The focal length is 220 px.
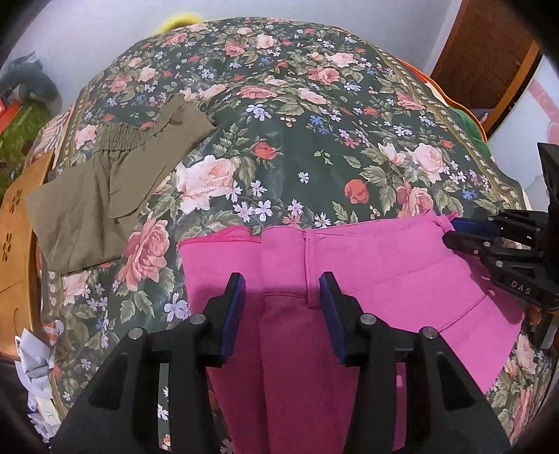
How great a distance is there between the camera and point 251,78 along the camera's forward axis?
0.251m

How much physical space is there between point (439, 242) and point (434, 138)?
0.565 ft

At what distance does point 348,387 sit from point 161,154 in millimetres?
281

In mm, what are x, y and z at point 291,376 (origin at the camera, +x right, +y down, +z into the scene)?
(6, 74, 87)

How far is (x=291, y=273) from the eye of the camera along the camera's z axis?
0.121 meters

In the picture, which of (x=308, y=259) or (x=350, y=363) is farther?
(x=308, y=259)

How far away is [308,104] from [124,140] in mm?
265

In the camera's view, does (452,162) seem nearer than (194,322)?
No

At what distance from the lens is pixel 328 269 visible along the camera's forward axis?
129 mm

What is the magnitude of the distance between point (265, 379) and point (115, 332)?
11.0 cm

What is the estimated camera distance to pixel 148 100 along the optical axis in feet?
0.983

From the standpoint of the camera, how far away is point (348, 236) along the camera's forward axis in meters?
0.148

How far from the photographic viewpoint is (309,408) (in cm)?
7.6

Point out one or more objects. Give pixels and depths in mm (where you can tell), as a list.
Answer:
- cardboard box [17,244]
- dark floral bedspread [297,122]: 192 mm
- olive garment [105,196]: 217 mm
- wooden door [482,52]

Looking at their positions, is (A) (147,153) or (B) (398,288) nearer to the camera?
(B) (398,288)

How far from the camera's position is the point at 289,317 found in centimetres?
10.5

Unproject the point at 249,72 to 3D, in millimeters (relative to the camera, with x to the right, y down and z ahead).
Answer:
(-57, -289, 329)

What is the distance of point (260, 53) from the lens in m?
0.336
